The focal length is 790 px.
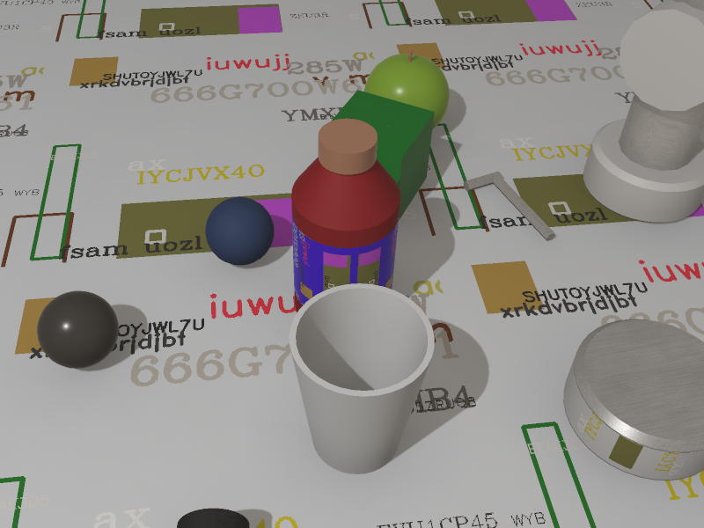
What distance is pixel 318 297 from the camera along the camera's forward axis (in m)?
0.380

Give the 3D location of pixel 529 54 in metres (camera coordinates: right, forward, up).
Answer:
(0.157, 0.703, 0.186)

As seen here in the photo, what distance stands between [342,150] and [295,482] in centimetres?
16.9

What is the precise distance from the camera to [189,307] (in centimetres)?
48.2

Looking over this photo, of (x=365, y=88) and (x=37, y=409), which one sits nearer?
(x=37, y=409)

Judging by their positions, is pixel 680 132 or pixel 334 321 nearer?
pixel 334 321

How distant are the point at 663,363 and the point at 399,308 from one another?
14.8 centimetres

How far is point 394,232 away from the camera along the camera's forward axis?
43.2 centimetres

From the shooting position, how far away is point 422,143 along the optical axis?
1.752 feet

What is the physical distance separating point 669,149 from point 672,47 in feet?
0.252

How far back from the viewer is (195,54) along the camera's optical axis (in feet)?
2.252

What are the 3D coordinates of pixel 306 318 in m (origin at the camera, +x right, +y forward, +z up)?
(-0.022, 0.377, -0.026)

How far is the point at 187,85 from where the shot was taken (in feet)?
2.137

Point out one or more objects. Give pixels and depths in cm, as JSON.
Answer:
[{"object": "can", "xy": [640, 398], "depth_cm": 40.2}, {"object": "bottle", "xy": [344, 214], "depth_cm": 40.5}, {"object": "ball", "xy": [239, 231], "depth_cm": 47.8}, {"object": "cup", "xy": [360, 357], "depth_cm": 41.4}]

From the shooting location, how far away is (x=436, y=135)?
61.4cm

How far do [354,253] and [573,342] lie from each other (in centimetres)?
15.0

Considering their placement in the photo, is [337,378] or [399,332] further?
[337,378]

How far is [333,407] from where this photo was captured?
1.160 ft
